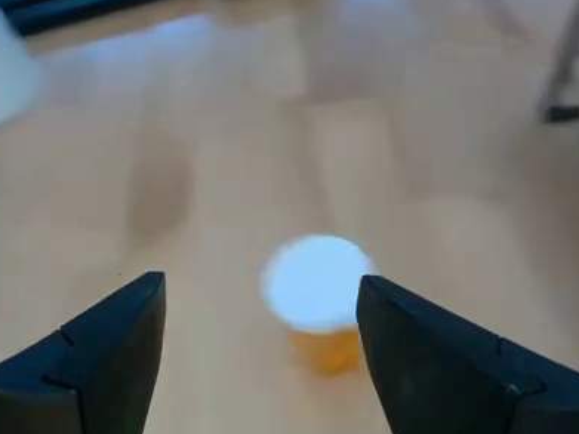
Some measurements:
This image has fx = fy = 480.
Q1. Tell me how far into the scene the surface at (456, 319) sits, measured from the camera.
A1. 8.6 cm

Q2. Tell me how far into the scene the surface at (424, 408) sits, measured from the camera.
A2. 8.1 cm

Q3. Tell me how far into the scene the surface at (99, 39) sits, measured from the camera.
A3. 47.2 cm

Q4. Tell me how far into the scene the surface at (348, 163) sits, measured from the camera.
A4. 32.8 cm

